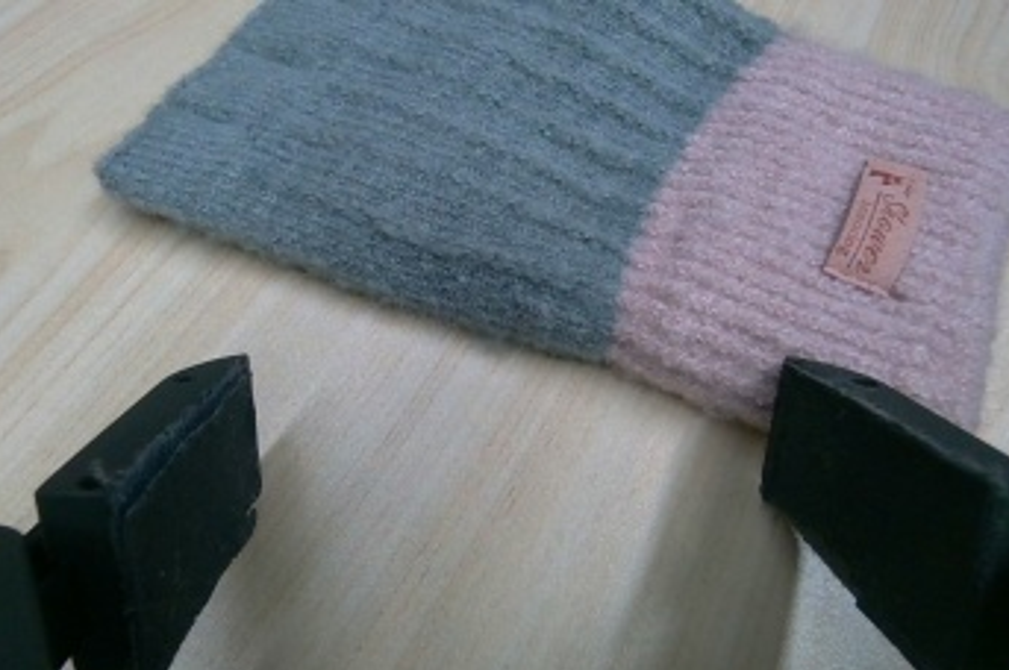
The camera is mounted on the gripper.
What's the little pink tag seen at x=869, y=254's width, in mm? 12 millimetres
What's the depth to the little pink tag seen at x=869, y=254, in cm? 11.2 centimetres
